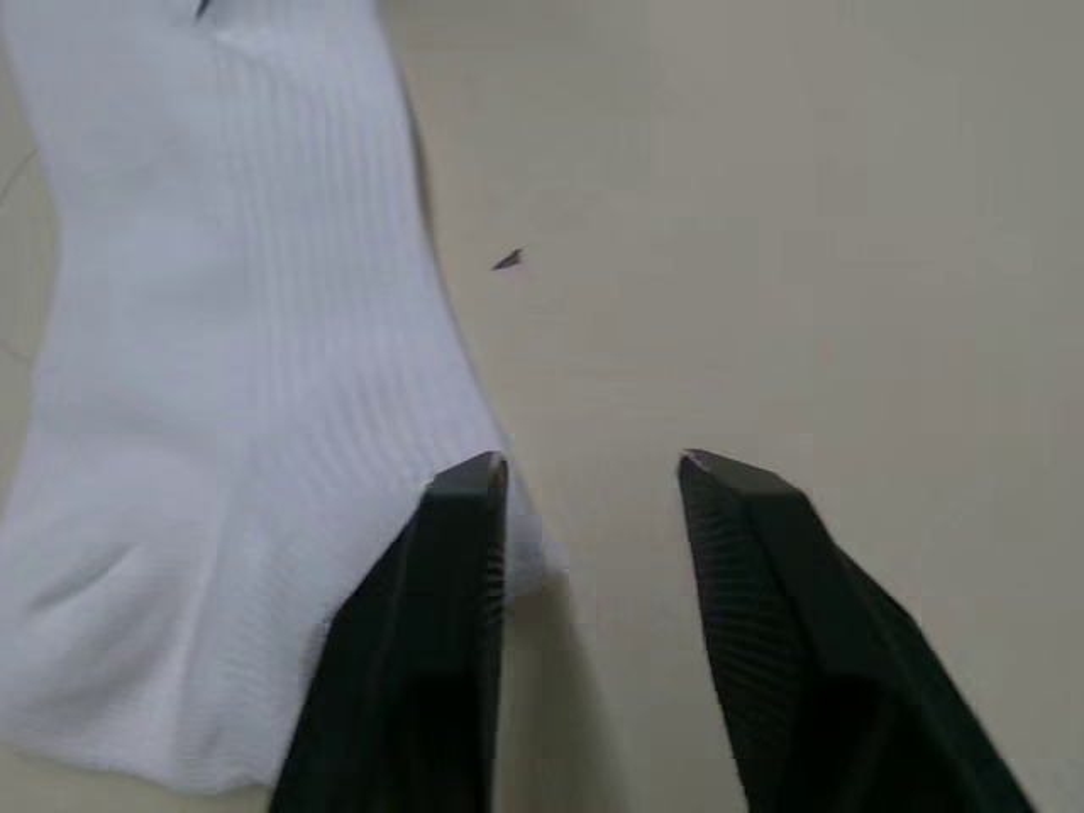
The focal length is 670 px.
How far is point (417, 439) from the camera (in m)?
0.12
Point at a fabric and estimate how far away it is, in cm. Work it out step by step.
Pixel: (258, 388)
Edge pixels: (36, 395), (481, 395)
Size in the image = 481 - 36 = 445 px
Real size ~ 8.6 cm
Distance from the camera = focal length * real size / size in the image = 670 * 8.6 / 445 = 12.9 cm
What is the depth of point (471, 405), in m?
0.12
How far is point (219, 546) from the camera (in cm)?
11.2
